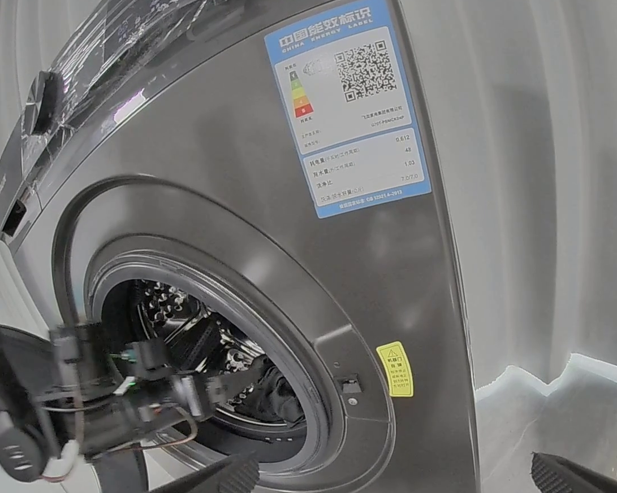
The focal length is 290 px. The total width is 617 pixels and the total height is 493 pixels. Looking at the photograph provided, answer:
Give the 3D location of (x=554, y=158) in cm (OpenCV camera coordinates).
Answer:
(42.0, -18.2, 40.8)

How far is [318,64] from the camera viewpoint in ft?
0.493

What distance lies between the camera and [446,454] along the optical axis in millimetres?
210

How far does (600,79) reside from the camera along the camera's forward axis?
351 millimetres

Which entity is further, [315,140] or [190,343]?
[190,343]

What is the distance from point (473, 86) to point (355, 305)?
0.508 metres

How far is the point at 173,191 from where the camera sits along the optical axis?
214 mm

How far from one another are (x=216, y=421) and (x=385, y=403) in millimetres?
338

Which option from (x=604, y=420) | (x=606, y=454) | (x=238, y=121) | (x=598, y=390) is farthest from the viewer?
(x=598, y=390)

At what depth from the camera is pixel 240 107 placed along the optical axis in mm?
173

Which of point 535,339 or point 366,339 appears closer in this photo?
point 366,339

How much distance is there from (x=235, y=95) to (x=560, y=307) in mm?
690

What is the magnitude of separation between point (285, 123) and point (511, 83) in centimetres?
50.1

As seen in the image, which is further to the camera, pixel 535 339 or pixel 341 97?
pixel 535 339

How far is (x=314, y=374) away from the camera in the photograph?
0.236 metres

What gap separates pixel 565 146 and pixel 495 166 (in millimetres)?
140

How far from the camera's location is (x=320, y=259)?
189mm

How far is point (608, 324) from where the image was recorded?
0.446 metres

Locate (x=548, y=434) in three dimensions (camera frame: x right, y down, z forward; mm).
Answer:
(514, 404, 413)

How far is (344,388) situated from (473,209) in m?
0.462

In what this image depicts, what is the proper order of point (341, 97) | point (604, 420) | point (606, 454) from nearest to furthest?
point (341, 97) → point (606, 454) → point (604, 420)

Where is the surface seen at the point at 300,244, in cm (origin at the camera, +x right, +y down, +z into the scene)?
(-0.5, -0.1, 19.0)

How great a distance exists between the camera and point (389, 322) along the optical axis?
7.31 inches
